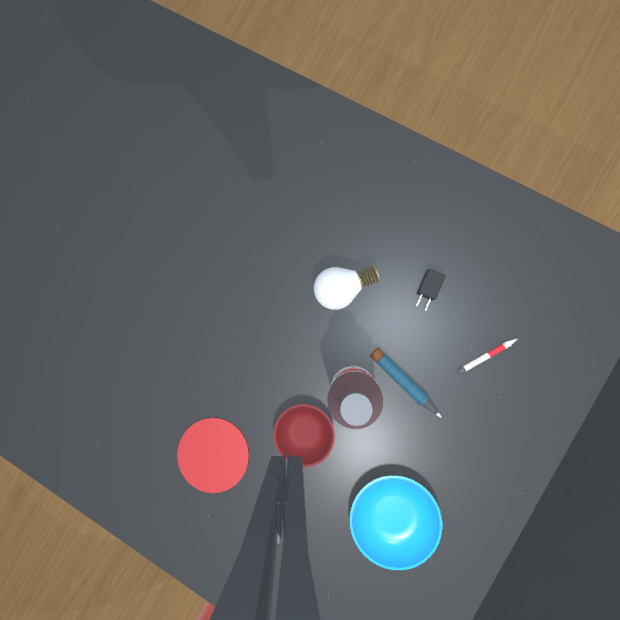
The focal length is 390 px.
measured distance the pen located at (485, 357) to the bulb located at (342, 285): 0.215 m
closest between the bottle located at (354, 402) and the bowl located at (305, 434): the bottle
the pen located at (485, 357) distance from lens: 0.521 m
distance camera to the coaster located at (213, 455): 0.548 m
depth of the plug located at (430, 286): 0.522 m
the spot at pixel (40, 128) camera range: 0.616 m
depth to the marker located at (403, 380): 0.519 m
